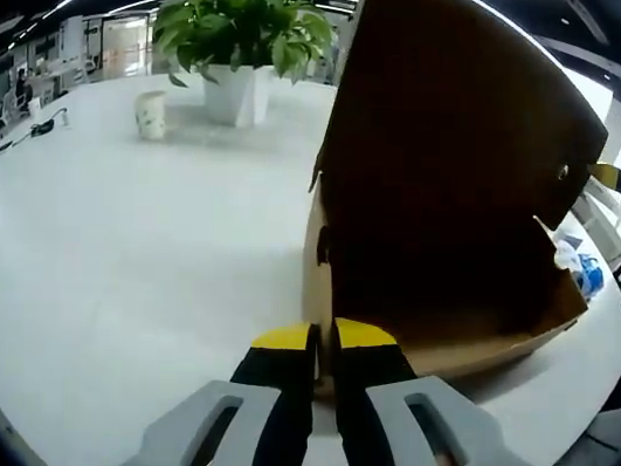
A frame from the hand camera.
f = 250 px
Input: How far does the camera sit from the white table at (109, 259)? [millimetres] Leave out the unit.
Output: 197
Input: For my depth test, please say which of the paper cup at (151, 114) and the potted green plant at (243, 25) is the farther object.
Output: paper cup
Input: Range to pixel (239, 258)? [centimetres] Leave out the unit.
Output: 23.6
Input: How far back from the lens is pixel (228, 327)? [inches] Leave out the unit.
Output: 7.3
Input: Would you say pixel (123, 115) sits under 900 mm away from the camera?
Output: Yes
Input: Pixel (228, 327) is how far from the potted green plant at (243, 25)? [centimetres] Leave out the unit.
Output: 42.7
